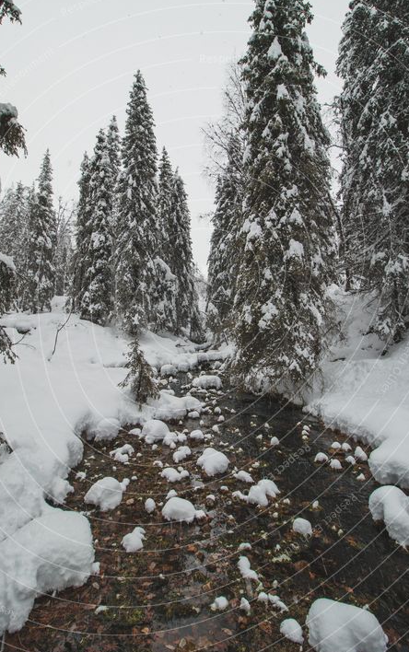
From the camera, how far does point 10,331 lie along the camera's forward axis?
20.0m

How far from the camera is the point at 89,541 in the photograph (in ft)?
14.9

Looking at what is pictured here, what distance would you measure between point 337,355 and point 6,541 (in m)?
11.2

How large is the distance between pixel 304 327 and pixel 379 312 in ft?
10.4

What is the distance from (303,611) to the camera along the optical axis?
12.7 feet

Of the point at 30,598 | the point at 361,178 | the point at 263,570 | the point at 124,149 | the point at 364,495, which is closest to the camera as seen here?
the point at 30,598

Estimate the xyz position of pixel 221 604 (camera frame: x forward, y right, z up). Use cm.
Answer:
(391, 19, -317)

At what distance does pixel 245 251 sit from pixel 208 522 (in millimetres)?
8107

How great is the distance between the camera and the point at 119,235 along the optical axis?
22496mm

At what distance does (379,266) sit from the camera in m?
11.2

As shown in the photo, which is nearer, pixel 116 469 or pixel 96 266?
pixel 116 469

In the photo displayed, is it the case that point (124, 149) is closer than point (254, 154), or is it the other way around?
point (254, 154)

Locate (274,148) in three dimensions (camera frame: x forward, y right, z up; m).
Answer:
(10.69, 2.34, 5.93)

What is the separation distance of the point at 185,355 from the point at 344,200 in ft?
44.3

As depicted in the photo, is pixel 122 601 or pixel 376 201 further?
pixel 376 201

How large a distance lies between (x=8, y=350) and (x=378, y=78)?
47.3ft

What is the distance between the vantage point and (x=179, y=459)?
7640mm

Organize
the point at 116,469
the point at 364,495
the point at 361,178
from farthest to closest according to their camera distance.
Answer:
the point at 361,178, the point at 116,469, the point at 364,495

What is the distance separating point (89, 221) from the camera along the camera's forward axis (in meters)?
23.4

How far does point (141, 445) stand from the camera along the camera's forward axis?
8604 millimetres

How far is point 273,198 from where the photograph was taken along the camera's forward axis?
35.8 ft

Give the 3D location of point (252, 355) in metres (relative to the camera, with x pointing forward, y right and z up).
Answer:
(11.15, 1.63, -0.97)

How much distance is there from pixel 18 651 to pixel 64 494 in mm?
2822
